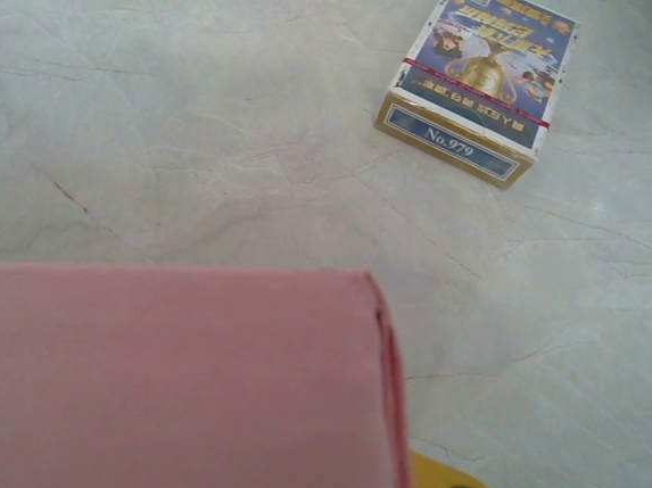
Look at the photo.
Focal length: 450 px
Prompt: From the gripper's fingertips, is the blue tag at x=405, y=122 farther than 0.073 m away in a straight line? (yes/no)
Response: Yes

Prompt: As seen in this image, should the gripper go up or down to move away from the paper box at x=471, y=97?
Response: Down

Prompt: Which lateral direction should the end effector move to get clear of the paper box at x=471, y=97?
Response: Left

